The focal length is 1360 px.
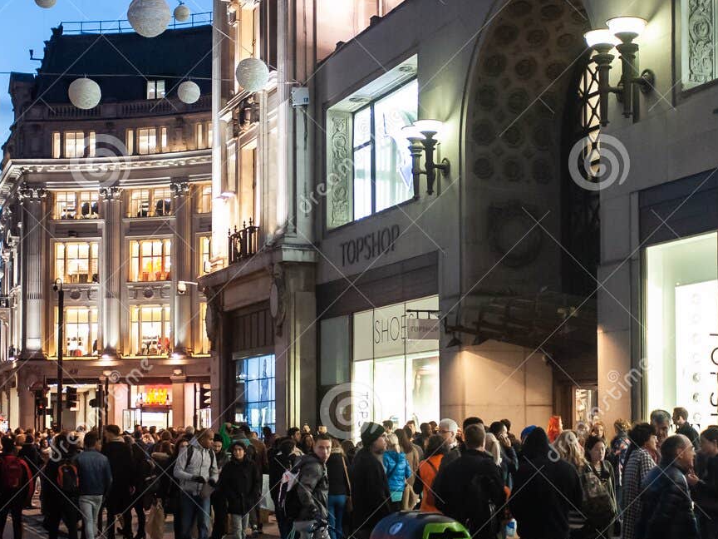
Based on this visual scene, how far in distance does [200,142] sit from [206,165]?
2.13 m

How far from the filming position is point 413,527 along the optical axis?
10553 millimetres

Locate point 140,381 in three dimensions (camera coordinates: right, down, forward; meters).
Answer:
(-11.48, 5.92, 73.05)

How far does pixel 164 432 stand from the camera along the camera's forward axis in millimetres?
26433

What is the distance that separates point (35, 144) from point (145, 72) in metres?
7.73

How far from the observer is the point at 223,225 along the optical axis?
43.1 m

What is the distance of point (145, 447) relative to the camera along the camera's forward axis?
1068 inches

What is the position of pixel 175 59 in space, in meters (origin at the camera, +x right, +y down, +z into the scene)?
(-10.21, -11.75, 77.81)

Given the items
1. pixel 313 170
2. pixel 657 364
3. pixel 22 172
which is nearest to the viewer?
pixel 657 364

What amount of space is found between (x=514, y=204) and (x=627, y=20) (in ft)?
24.0

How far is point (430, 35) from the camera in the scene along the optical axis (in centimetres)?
2881

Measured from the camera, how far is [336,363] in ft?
115

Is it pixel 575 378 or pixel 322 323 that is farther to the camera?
pixel 322 323

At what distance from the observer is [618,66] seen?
73.5 ft

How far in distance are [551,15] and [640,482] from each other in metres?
16.7

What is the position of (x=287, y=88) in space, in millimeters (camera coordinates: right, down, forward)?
(-1880, -4826, 36814)

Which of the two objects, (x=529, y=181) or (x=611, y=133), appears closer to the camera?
(x=611, y=133)

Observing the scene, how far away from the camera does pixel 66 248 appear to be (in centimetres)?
7837

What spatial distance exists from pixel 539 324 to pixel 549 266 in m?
2.55

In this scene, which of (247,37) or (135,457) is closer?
(135,457)

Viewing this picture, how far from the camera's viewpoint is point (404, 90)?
1232 inches

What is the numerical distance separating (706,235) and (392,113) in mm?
13682

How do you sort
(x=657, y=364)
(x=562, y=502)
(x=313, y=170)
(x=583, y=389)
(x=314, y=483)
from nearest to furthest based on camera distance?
(x=562, y=502), (x=314, y=483), (x=657, y=364), (x=583, y=389), (x=313, y=170)
